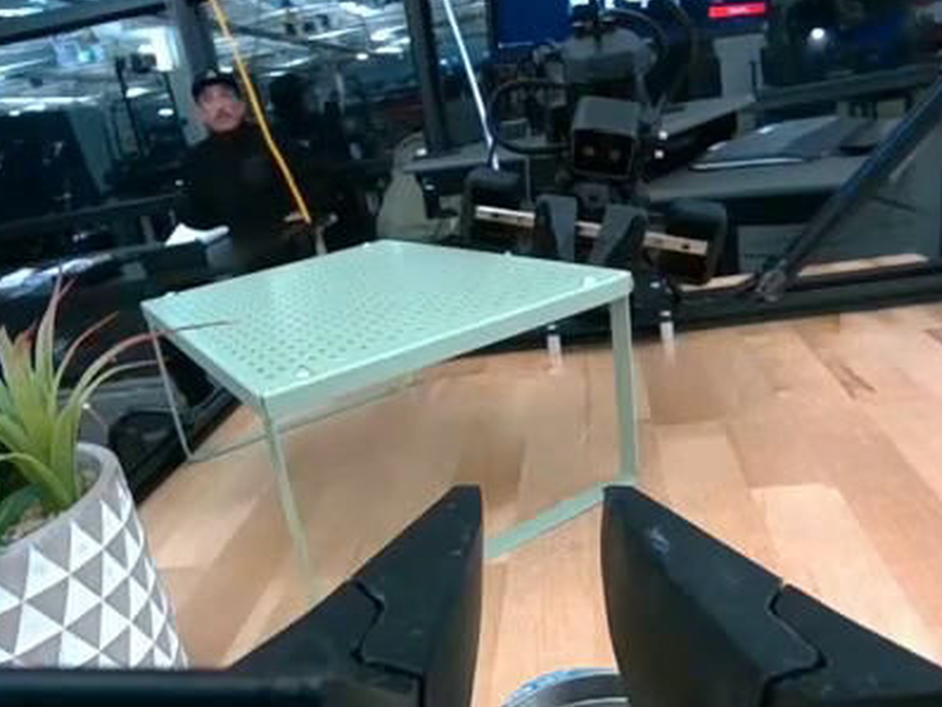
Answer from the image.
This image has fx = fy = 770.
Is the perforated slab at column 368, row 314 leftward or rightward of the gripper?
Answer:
Should be left.
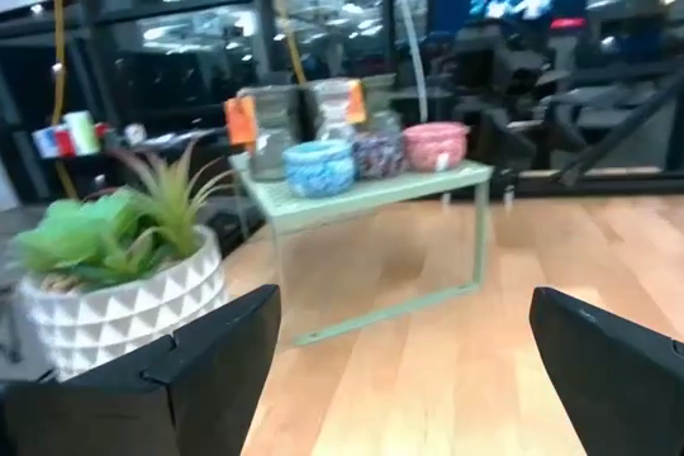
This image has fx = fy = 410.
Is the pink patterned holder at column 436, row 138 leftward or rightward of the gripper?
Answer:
Should be right.
